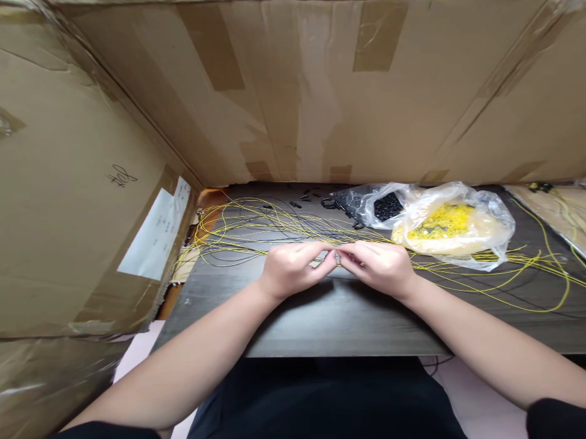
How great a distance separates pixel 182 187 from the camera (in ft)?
1.61

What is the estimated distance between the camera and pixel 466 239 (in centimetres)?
34.1

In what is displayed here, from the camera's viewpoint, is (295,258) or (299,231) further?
(299,231)

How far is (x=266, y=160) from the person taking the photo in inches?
19.93

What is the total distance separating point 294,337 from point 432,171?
0.56 meters

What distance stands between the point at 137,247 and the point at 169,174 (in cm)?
21.3

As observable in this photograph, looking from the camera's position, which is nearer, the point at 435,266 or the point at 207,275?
the point at 435,266

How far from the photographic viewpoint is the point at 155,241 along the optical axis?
1.242ft

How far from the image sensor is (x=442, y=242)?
0.35m

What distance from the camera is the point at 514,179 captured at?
47.4cm

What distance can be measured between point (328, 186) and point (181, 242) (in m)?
0.40

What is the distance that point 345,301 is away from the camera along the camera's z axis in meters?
0.32

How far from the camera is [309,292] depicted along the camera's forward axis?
34.4 centimetres

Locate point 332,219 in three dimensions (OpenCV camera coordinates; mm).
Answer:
(94, 1, 456)

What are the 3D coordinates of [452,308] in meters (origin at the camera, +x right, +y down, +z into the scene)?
(0.203, 0.150, 0.230)

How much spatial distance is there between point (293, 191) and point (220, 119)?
0.26m

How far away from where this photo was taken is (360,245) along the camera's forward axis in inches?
10.13

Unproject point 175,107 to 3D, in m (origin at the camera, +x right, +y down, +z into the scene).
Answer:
(-0.208, -0.267, 0.381)

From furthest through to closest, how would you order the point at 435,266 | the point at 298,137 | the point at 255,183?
the point at 255,183 > the point at 298,137 > the point at 435,266

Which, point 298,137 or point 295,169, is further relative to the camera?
point 295,169

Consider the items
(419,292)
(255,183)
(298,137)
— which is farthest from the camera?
(255,183)

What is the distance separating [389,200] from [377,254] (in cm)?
29.0

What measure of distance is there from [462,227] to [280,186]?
0.47m
